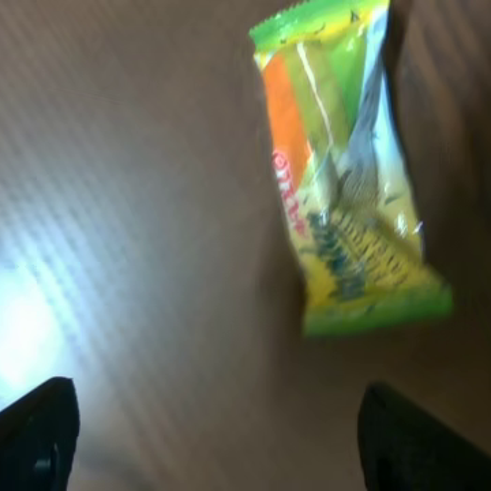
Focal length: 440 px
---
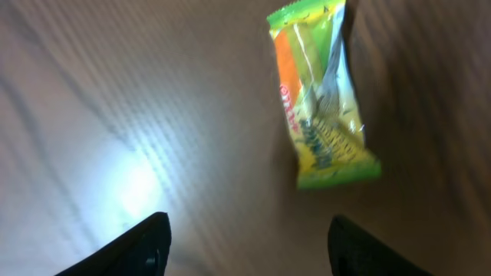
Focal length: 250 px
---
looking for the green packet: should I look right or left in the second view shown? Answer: right
